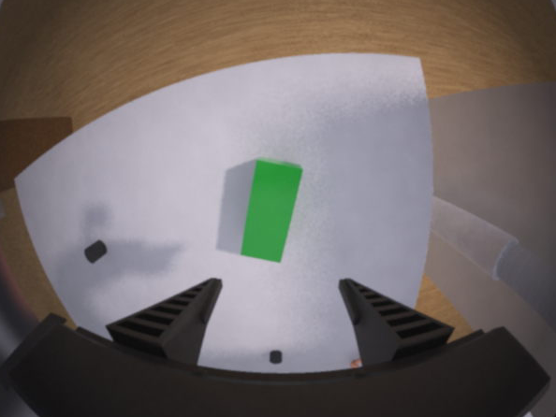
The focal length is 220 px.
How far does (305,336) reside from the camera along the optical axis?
295 mm

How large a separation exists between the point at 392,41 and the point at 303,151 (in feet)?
3.46

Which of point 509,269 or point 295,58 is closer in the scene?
point 295,58

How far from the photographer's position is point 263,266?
0.26 metres

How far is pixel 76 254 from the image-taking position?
268 mm

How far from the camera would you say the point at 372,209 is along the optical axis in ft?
0.76

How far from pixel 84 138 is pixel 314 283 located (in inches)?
14.78

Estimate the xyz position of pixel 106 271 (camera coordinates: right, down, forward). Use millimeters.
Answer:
(-287, 107, 273)

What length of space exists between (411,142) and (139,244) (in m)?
0.36

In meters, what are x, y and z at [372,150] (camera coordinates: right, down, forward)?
(0.101, -0.061, 0.212)

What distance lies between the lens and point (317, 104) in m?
0.20

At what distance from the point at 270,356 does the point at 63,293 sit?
1.663 ft

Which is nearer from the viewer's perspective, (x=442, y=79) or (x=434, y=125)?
(x=434, y=125)

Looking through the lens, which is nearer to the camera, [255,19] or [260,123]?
[260,123]

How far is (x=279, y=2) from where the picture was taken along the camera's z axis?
691 mm

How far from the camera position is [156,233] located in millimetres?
247

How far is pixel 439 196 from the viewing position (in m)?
0.57
